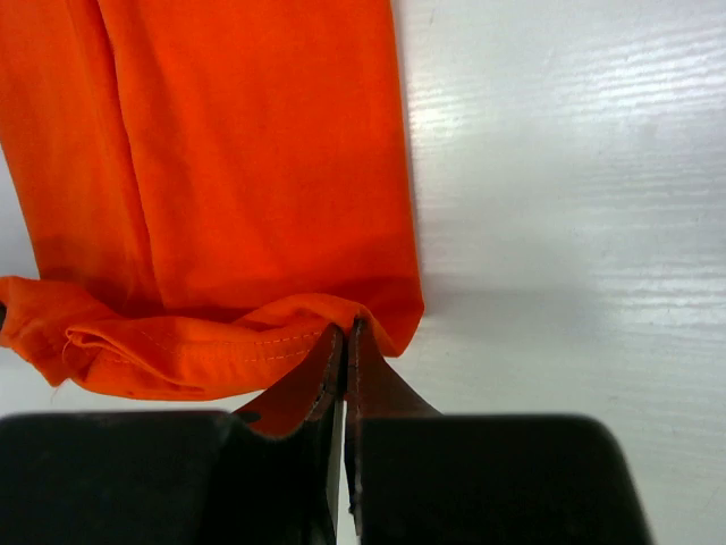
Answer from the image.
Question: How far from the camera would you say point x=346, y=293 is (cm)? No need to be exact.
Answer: approximately 19cm

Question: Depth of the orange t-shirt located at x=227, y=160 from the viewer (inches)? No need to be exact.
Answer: approximately 8in

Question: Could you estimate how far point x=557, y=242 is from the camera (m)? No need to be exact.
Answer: approximately 0.16m

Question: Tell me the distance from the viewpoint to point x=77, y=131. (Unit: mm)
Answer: approximately 220mm

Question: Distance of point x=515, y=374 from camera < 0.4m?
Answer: yes

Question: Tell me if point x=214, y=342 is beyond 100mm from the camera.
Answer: yes

